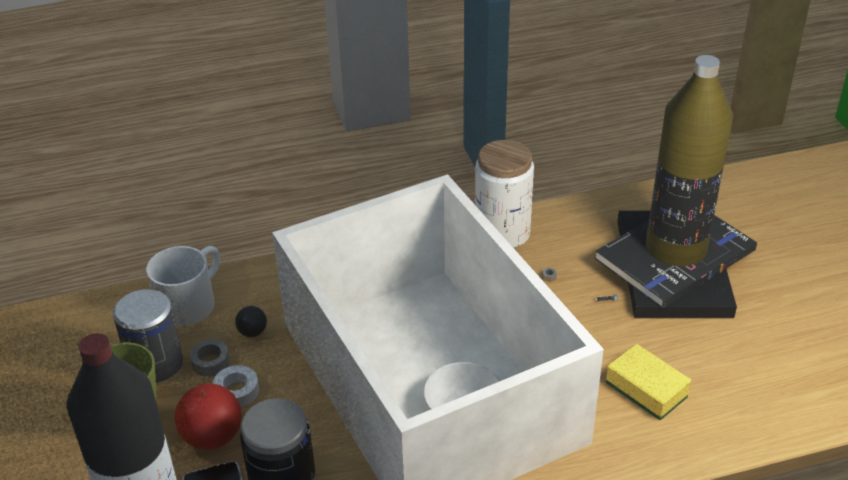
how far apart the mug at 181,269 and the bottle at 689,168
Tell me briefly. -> Around 0.73 meters.
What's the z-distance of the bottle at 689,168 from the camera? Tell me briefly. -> Depth: 1.48 meters.
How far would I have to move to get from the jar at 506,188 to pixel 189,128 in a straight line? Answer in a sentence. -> It's about 1.93 meters.
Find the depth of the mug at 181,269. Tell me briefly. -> Somewhere near 1.61 meters.
